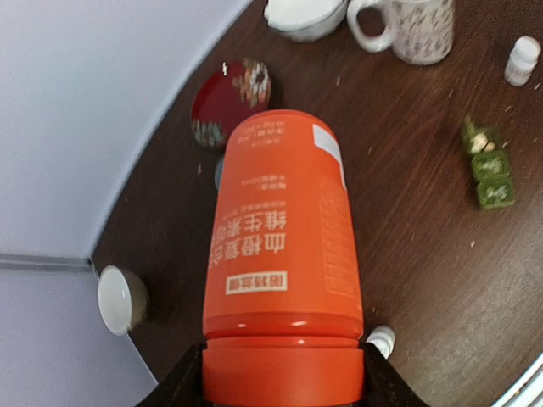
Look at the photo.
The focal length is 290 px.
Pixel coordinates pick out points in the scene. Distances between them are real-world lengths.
[INFO] direct distance the point at (385,363)–the point at (389,81): 35 cm.
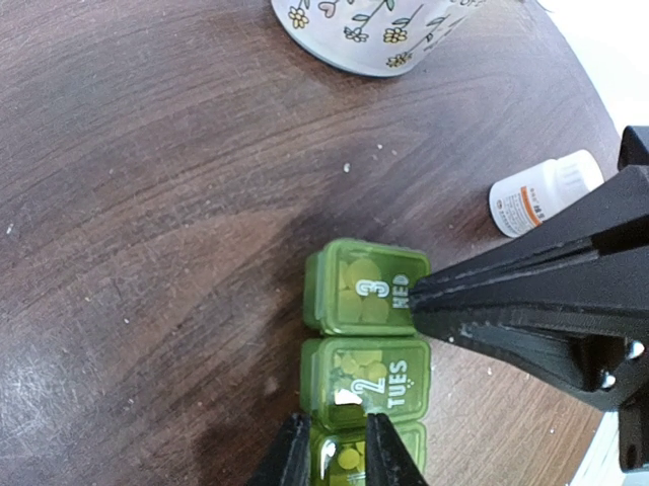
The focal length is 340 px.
[INFO] direct distance the point at (196,263)–the point at (365,35): 11 cm.
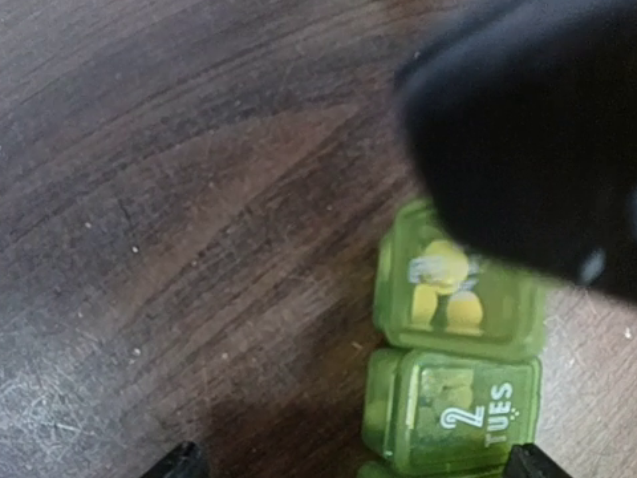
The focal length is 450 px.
[INFO] direct distance the point at (76,81)–the point at (163,194): 5 cm.
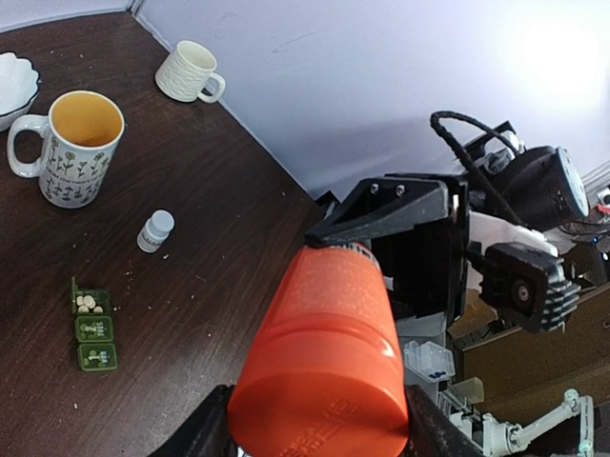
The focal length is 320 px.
[INFO] direct distance the point at (539,124)–the point at (377,289): 66 cm.
